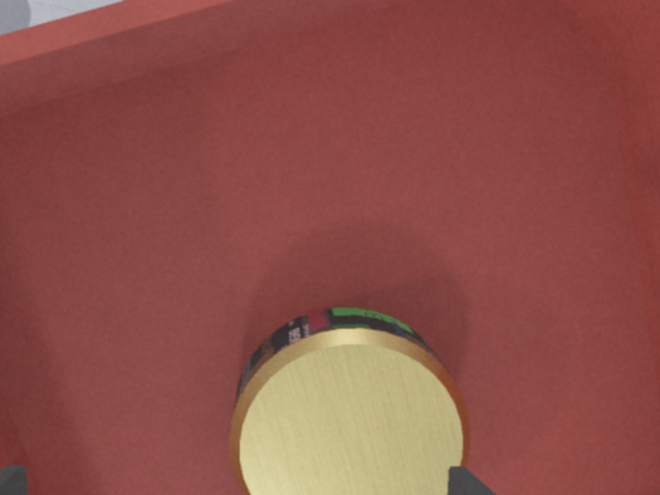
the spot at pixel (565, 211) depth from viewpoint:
24 centimeters
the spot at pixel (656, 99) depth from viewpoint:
20 centimeters
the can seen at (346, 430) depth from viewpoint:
21 centimeters
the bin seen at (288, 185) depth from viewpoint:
23 centimeters
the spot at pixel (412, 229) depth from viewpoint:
23 centimeters
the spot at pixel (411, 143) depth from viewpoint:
23 centimeters
